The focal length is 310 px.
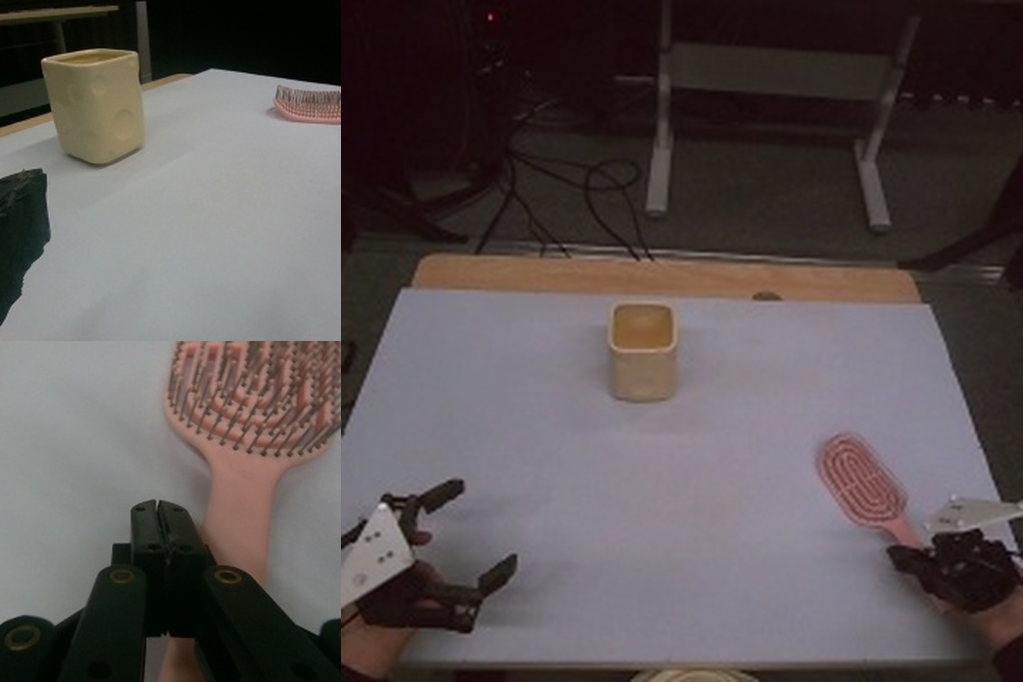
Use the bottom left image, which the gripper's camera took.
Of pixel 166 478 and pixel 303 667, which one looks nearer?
pixel 303 667

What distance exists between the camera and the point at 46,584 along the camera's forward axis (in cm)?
11.1

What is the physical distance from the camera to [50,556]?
114mm

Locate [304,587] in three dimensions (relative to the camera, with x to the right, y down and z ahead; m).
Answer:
(0.048, 0.028, 0.120)

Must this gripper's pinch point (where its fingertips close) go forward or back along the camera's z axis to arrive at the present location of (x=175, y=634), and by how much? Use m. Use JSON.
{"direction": "back", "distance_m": 0.033}

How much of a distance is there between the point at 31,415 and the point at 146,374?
0.057m

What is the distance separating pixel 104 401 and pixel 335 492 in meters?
0.104

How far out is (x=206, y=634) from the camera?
7.5cm

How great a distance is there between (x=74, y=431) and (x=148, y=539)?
74 millimetres

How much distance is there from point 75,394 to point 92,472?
0.041m

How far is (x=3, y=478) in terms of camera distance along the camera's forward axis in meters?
0.122

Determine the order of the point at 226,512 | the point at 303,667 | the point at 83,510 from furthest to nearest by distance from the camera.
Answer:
the point at 83,510, the point at 226,512, the point at 303,667

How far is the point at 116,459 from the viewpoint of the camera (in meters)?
0.129

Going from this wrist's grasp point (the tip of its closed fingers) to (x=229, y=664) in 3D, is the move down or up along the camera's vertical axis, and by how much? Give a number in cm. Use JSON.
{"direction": "down", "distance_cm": 2.5}

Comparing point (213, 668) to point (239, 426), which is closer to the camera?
point (213, 668)

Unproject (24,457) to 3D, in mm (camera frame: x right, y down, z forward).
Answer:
(-63, -23, 126)

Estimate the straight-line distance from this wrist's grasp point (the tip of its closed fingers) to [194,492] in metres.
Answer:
0.022

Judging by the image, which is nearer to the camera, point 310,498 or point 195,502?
point 195,502

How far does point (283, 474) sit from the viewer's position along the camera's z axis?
0.403ft

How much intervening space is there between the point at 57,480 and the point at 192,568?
0.243 ft

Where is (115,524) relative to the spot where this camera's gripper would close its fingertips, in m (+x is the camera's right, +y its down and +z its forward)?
(-0.014, -0.001, 0.008)

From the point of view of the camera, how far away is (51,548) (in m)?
0.115

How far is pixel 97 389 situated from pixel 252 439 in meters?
0.076

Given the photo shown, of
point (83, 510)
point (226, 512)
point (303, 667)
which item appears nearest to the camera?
point (303, 667)

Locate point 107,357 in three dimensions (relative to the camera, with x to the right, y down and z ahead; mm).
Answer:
(-31, -75, 146)

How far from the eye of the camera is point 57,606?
0.106 m

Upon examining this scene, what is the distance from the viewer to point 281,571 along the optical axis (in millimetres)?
121
